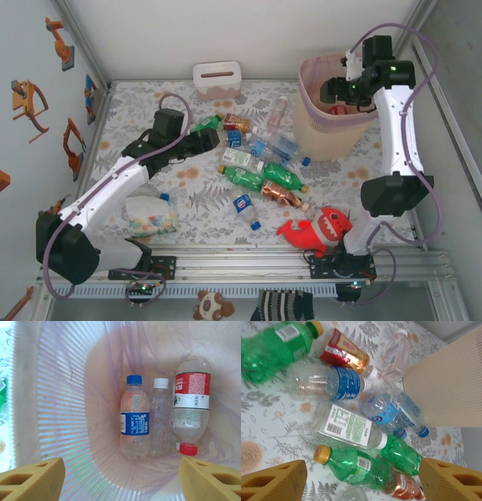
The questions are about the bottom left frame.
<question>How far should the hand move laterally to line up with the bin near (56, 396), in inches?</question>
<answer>2.6 inches left</answer>
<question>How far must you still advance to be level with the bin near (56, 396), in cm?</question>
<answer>7.1 centimetres</answer>
